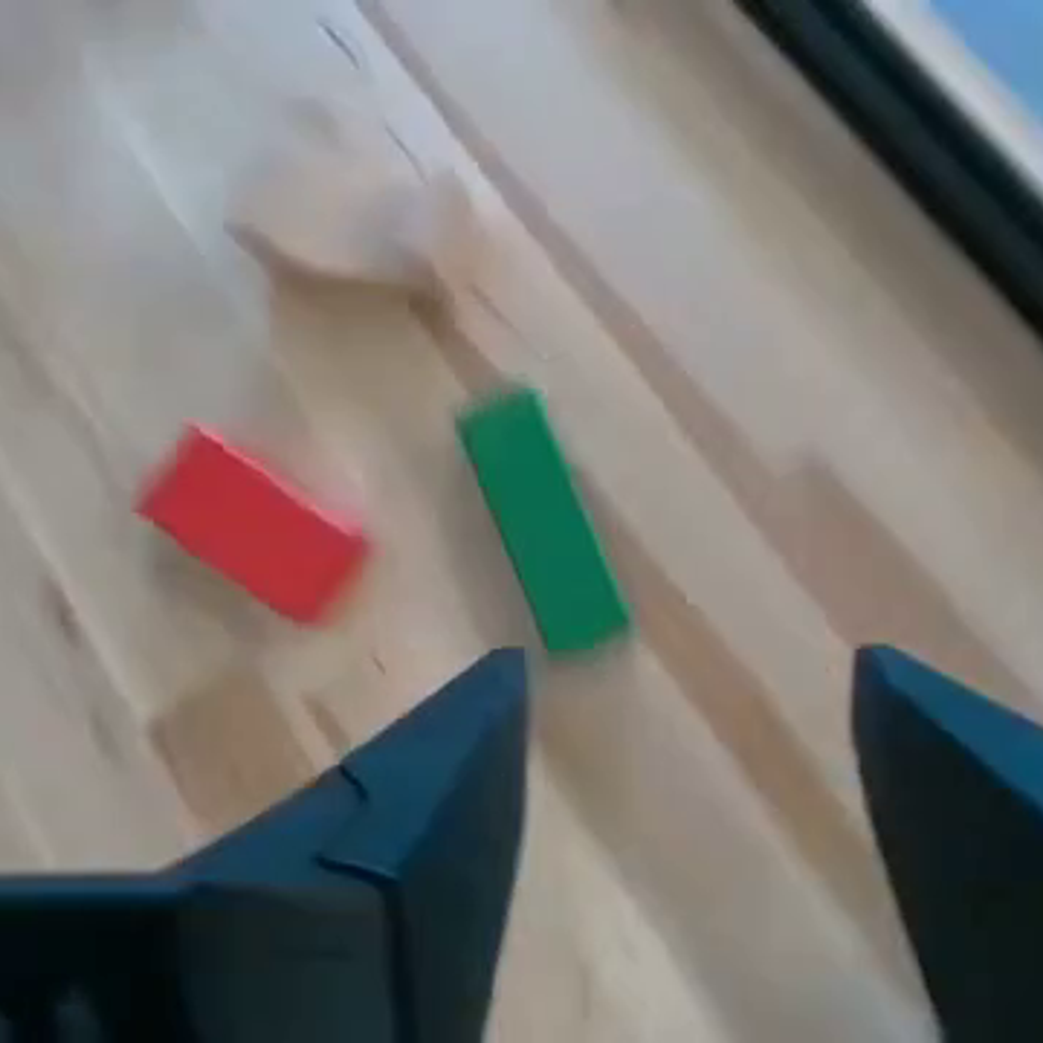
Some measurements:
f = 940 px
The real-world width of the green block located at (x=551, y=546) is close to 0.9 inches.
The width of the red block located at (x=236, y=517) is 1.2 inches.
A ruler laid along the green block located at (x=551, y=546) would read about 3.0 inches.
